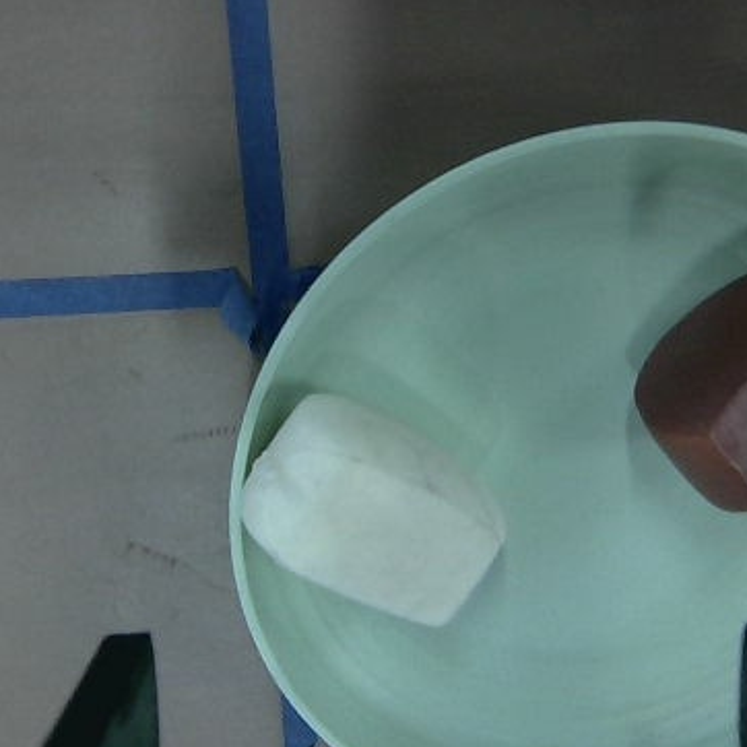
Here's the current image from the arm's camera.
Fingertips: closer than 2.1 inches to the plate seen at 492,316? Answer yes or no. no
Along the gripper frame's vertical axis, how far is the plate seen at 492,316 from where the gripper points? up 1.8 inches
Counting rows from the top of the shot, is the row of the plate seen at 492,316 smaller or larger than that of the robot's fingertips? smaller
